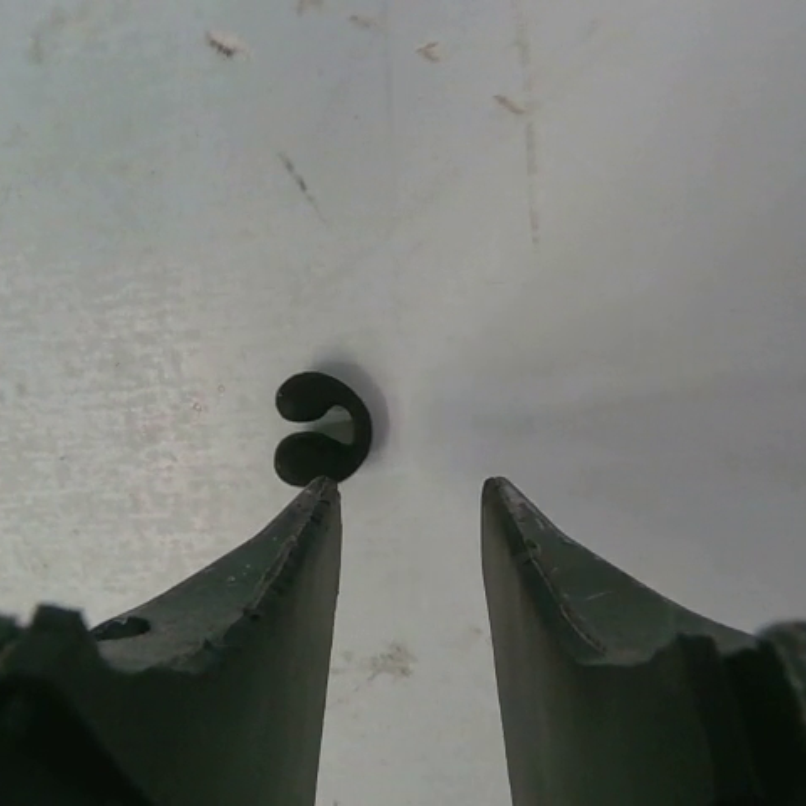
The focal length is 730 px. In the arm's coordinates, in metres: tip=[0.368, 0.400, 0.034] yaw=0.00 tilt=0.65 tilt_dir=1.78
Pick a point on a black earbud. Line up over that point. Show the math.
Black earbud: pixel (313, 454)
Spot straight below the gripper: (424, 454)
Gap right in the image ≈ -0.026 m
Gap up in the image ≈ 0.000 m
Image right, in the arm's axes = (cos(yaw), sin(yaw)) = (cos(0.00), sin(0.00)) = (1.000, 0.000)
Image up, in the arm's axes = (-sin(yaw), cos(yaw)) = (0.000, 1.000)
Move = gap right × image right + gap up × image up = -0.026 × (1.000, 0.000) + 0.000 × (0.000, 1.000) = (-0.026, 0.000) m
Goal = tip + move = (0.368, 0.400) + (-0.026, 0.000) = (0.342, 0.400) m
Length of the move = √((-0.026)² + 0.000²) = 0.026 m
Lined up before the move (within 0.02 m)? 0.026 ≥ 0.02, so no
